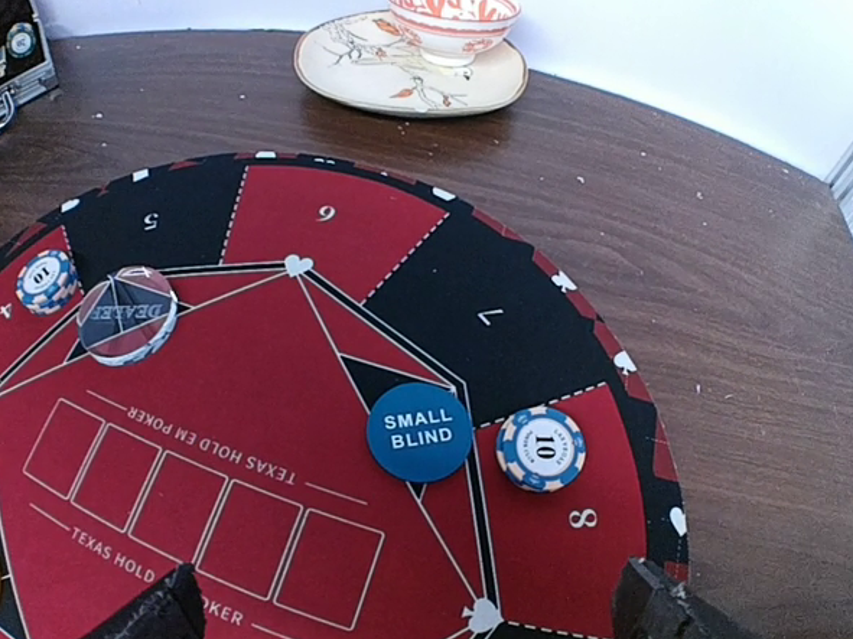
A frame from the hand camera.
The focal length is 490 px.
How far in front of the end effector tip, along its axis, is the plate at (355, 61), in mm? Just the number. 385
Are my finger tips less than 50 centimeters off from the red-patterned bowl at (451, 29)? yes
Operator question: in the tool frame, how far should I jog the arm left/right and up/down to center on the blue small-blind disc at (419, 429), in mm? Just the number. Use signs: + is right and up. 4, -39
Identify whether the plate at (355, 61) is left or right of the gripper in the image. left
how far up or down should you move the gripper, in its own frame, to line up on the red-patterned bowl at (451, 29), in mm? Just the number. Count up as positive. 175
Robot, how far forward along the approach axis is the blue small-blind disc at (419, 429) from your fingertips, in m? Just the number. 0.124
